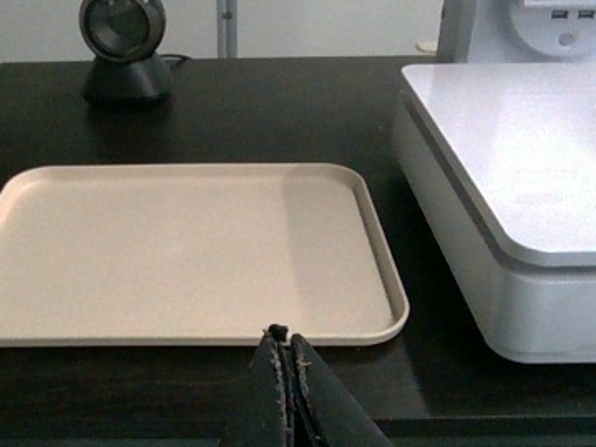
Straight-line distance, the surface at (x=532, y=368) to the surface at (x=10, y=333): 31.6 cm.
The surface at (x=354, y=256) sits 49.1 cm from the camera.
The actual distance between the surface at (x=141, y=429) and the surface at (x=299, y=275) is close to 16.0 cm.
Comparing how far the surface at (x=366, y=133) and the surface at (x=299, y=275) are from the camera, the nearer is the surface at (x=299, y=275).
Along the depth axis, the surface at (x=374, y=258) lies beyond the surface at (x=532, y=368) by 8.5 cm.
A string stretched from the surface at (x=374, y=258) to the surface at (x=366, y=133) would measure 21.0 cm.
